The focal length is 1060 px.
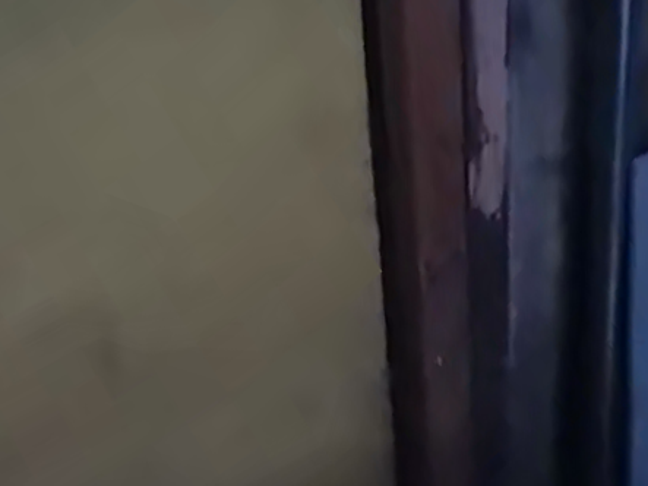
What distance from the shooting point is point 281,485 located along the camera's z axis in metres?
1.161

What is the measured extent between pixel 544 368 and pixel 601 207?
24.0cm

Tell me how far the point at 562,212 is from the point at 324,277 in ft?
1.378

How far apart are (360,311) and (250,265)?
17.2cm

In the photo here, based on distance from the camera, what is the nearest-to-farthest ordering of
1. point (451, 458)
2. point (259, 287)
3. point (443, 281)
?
point (259, 287) < point (443, 281) < point (451, 458)

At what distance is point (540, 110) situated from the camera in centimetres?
120.0

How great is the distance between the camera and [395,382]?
45.63 inches

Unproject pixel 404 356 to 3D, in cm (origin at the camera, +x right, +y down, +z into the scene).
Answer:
(8.7, 12.3, 114.1)

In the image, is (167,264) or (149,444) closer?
(167,264)

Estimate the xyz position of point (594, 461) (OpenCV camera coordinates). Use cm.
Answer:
(36.9, 29.8, 141.6)

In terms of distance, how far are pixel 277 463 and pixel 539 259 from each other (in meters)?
0.425

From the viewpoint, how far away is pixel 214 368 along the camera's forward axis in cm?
102.3

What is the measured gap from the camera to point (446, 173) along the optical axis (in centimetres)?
100.3

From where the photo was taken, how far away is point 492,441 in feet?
4.245

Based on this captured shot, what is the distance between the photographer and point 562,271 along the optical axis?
1.331 m

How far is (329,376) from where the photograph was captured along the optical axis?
3.655 feet

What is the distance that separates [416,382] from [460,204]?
239 millimetres

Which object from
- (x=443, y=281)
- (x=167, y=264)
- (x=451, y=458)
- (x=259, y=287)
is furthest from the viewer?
(x=451, y=458)

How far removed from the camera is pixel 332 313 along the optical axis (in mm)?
1062

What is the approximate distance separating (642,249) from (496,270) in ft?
0.933

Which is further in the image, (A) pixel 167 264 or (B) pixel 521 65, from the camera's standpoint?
(B) pixel 521 65

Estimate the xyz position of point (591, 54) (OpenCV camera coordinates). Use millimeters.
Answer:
(299, -210, 1173)

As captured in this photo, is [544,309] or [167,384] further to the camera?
[544,309]
